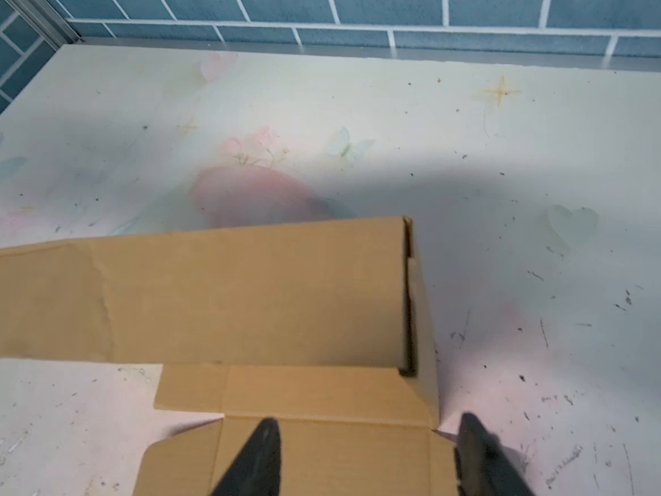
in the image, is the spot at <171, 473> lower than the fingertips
yes
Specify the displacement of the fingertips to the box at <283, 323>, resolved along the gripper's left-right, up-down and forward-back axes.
0.025 m left; 0.004 m up; 0.032 m forward
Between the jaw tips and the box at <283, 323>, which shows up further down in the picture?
the jaw tips
